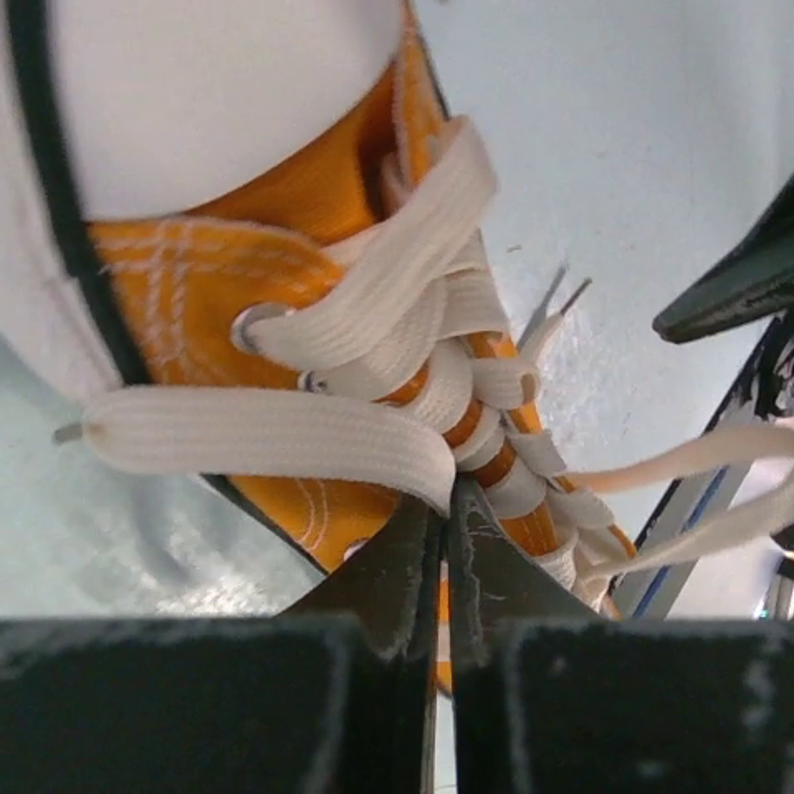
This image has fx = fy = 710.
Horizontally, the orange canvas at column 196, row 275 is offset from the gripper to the left.
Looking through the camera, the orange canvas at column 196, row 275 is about 93 mm away.
